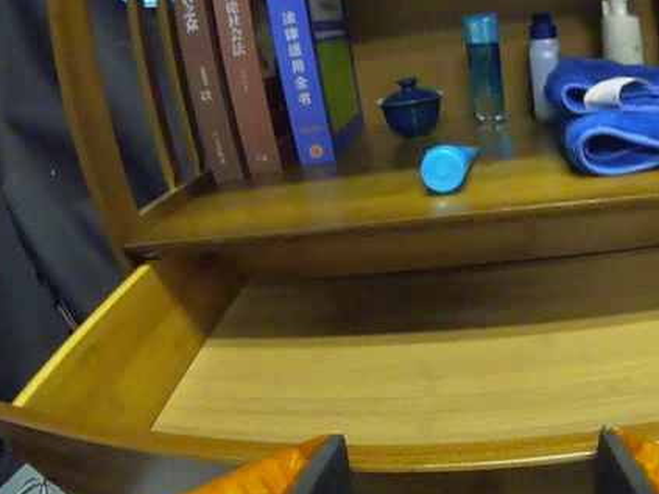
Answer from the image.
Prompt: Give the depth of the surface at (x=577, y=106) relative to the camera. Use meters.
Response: Depth: 0.317 meters.

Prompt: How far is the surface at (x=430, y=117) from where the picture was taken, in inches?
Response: 20.0 inches or so.

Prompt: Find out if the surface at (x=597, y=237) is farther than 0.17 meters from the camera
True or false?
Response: True

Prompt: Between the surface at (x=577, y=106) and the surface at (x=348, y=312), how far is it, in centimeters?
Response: It's about 25.7 centimeters.

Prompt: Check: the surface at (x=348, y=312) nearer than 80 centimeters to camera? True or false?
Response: True

